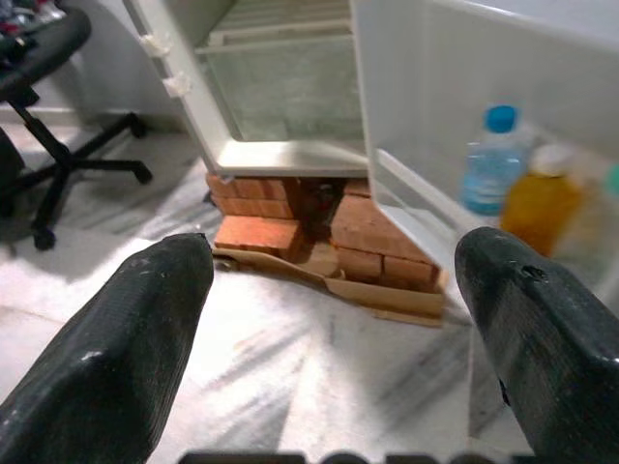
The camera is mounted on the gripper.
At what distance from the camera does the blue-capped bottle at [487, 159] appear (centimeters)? 45.3 centimeters.
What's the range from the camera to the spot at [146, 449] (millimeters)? 69 millimeters.
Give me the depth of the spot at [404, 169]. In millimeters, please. 540 millimeters.
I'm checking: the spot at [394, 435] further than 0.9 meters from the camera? No.
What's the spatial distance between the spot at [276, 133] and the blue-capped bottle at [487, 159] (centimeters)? 55.2 centimeters.
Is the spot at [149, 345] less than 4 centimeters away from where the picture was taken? No.
